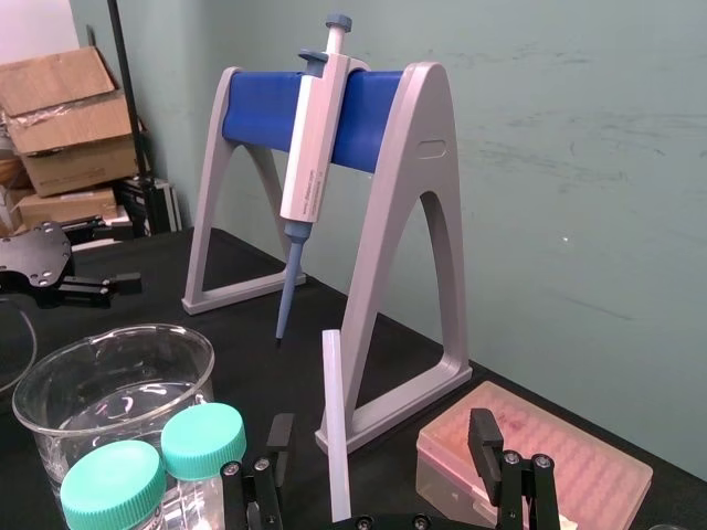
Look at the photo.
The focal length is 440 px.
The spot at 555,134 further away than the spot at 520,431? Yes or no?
yes
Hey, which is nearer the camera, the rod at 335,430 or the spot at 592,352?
rod at 335,430
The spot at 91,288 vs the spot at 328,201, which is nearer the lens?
spot at 91,288
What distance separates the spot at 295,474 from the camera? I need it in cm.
31.2
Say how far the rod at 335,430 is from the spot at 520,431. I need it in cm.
18.1
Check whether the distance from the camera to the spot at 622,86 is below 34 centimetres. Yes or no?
no
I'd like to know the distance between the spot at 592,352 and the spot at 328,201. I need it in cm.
61.0
